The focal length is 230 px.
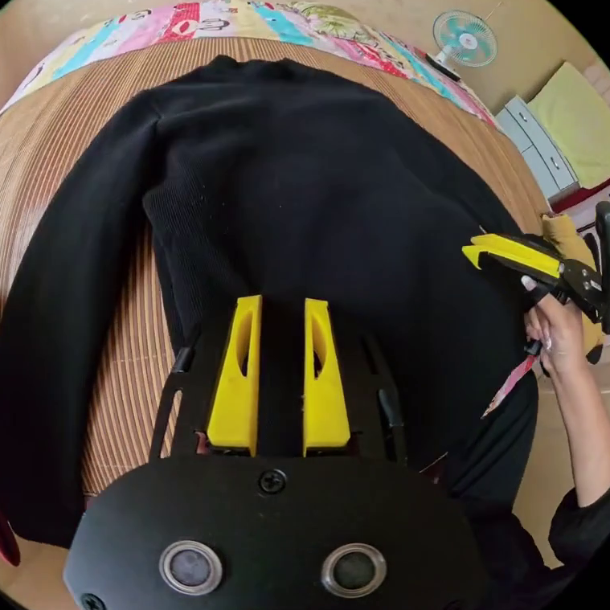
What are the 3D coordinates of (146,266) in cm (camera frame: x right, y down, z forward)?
(-20.3, -5.0, 24.5)

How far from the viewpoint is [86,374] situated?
187 mm

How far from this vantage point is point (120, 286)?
0.230 m

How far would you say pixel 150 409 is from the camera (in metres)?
0.213

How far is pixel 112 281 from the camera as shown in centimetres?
21.7

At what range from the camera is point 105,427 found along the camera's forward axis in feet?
0.616

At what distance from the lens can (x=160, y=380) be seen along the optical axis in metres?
0.220

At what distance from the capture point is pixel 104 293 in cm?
20.9

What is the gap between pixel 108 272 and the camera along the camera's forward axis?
0.211m

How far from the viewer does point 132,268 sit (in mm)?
239
